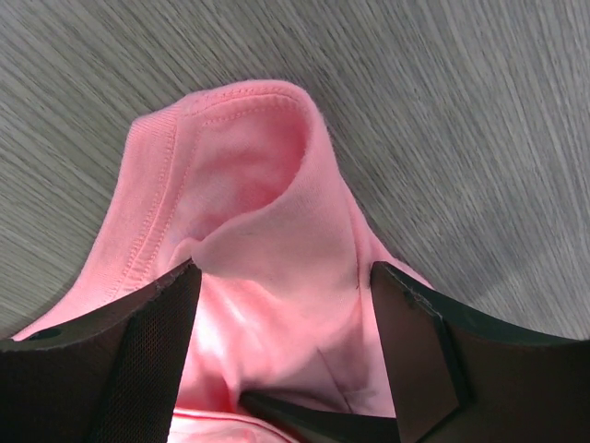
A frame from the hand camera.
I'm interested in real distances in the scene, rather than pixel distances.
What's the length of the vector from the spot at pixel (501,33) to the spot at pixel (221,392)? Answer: 19.8 centimetres
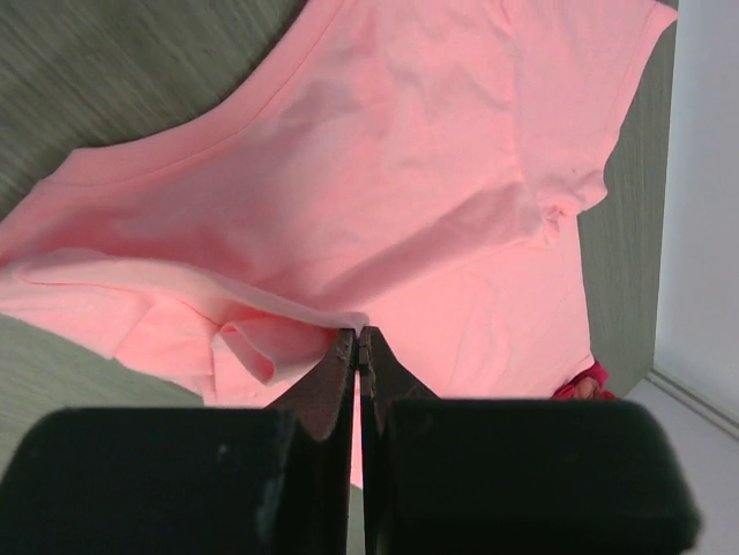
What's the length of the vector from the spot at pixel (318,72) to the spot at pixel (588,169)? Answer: 28.2 centimetres
